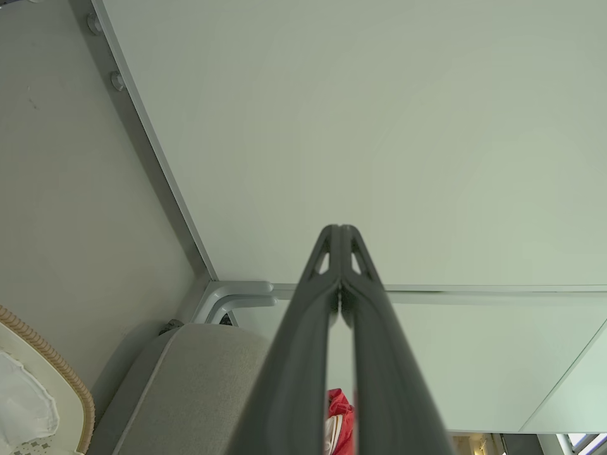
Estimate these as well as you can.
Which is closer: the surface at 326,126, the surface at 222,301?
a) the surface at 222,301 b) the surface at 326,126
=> b)
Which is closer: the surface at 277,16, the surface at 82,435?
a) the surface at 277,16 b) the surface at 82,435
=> b)
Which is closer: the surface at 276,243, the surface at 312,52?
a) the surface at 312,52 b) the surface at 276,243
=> a)
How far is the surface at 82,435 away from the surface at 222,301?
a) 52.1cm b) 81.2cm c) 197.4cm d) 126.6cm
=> a)
